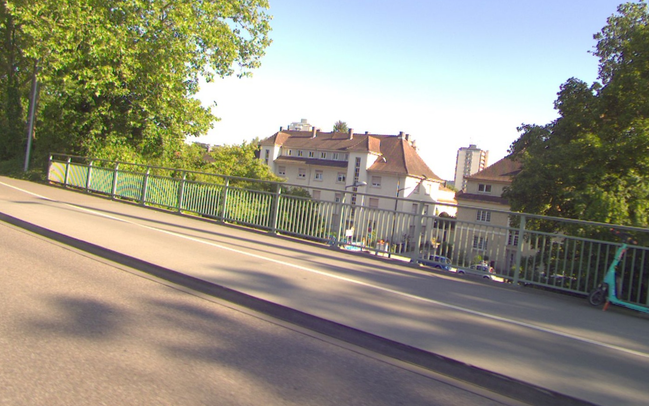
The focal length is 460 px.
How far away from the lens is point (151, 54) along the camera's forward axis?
19.7 metres

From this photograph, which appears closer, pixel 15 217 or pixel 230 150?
pixel 15 217

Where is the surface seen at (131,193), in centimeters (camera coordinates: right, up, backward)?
(-669, 35, -1680)

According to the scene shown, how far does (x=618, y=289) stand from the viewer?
682cm

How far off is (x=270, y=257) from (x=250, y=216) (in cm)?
898

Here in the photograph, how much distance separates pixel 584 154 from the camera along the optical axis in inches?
442

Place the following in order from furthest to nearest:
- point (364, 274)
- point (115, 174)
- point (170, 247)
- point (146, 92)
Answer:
point (146, 92)
point (115, 174)
point (170, 247)
point (364, 274)

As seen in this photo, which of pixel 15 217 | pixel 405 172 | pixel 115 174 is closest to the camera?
pixel 15 217

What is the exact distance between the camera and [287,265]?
26.7ft

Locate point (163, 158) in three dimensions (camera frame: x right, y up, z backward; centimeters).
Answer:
(-669, 182, -2005)

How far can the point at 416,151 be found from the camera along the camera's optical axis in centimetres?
6850

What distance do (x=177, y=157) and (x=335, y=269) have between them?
59.2 feet

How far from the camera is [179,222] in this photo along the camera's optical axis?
13.0 metres

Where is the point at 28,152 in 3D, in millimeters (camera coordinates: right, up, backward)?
(-13991, 2348, -23292)

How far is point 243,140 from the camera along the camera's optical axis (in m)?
22.5

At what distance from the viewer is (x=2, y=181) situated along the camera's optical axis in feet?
70.7

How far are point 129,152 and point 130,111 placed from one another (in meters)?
1.68

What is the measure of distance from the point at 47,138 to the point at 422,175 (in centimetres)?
4633

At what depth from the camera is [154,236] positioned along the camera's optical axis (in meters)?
9.85

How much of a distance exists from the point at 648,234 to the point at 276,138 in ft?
228

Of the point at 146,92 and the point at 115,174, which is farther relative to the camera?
the point at 146,92

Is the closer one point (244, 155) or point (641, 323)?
point (641, 323)

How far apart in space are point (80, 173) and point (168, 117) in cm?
411
